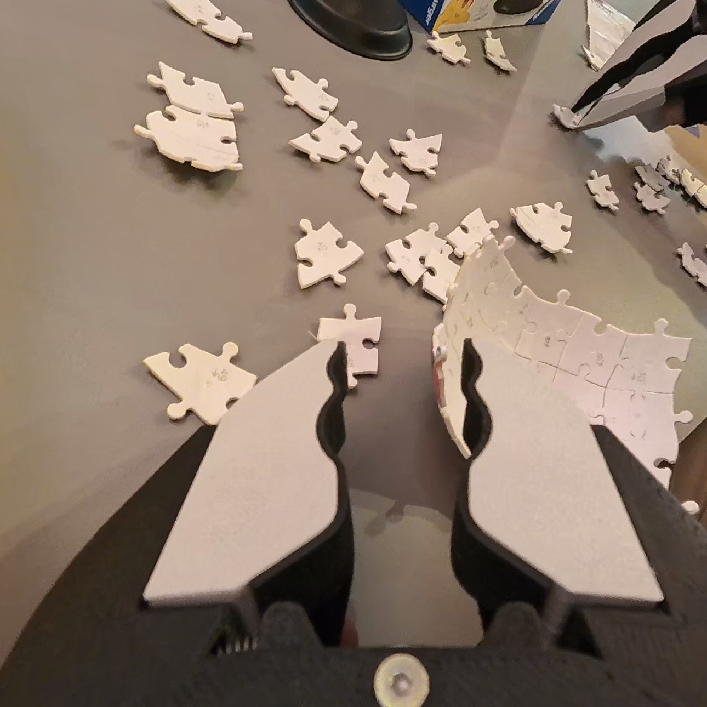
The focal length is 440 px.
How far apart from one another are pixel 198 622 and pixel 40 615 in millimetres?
22

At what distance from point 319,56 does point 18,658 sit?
318 mm

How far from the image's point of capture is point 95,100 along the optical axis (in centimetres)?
21.6

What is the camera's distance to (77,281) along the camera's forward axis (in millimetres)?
173

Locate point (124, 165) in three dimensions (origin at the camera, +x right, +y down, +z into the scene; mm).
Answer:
(-93, -77, 204)

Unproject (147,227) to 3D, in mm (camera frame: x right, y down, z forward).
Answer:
(-79, -48, 192)

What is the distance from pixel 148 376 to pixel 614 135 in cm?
42.5

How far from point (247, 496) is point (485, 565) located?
0.041 meters

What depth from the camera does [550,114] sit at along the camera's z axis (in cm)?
35.8

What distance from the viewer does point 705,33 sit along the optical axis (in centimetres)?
31.6

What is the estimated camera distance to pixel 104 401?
0.509 ft

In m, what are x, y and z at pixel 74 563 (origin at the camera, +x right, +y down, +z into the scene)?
(-0.040, 0.032, 0.069)

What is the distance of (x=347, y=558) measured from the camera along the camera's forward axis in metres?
0.077

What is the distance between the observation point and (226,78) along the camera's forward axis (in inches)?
9.90

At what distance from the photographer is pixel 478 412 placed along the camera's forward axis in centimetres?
9.4

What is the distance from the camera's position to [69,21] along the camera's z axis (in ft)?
0.770
